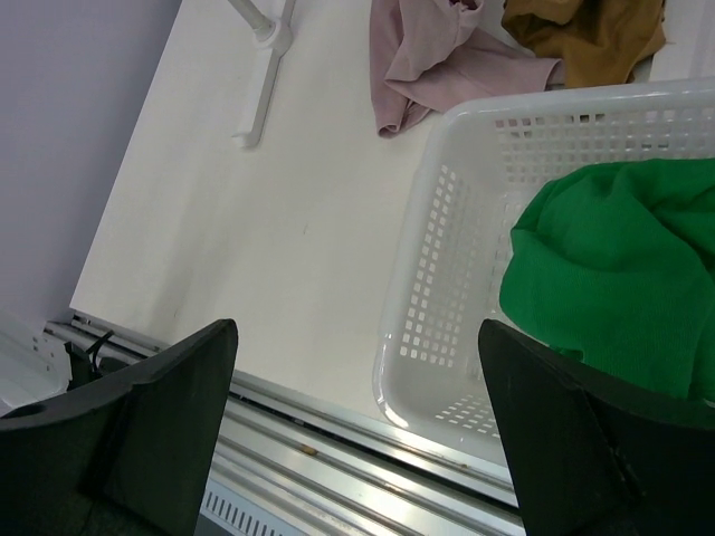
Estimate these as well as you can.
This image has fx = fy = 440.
[request] Out of the white basket located at (447, 223) and pixel (248, 242), which is closer in?
[reply] the white basket located at (447, 223)
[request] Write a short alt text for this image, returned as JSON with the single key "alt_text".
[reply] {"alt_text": "Green cloth in a white plastic basket on a white table, with pink and brown cloths nearby and dark gripper fingers in the foreground"}
[request] Which is nearer to the camera, would you say: the green garment located at (615, 257) or pixel (279, 122)?
[reply] the green garment located at (615, 257)
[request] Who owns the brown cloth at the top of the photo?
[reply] Can't tell from the photo
[request] If I'm looking through this camera, how far away is pixel (170, 221) in centimeters?
[reply] approx. 68.1 centimeters
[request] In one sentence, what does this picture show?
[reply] A gripper's two dark fingers reach over a white tabletop holding a white plastic basket with green fabric inside, with pink and brown cloths lying behind it.
